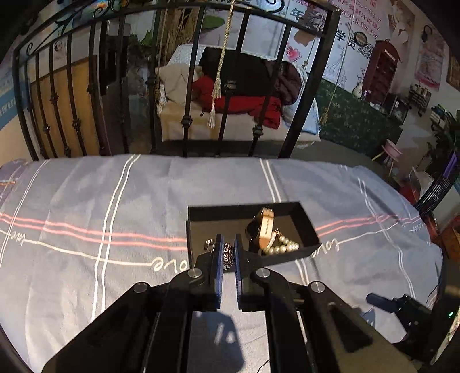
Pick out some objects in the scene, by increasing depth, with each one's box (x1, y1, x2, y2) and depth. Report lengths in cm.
- wristwatch: [246, 207, 274, 250], 24.0 cm
- pearl bracelet: [262, 229, 300, 255], 24.1 cm
- black open box: [186, 202, 321, 267], 28.3 cm
- red blanket: [192, 75, 281, 129], 93.2 cm
- beige pillow: [158, 63, 202, 105], 94.2 cm
- white vase: [352, 83, 363, 98], 170.3 cm

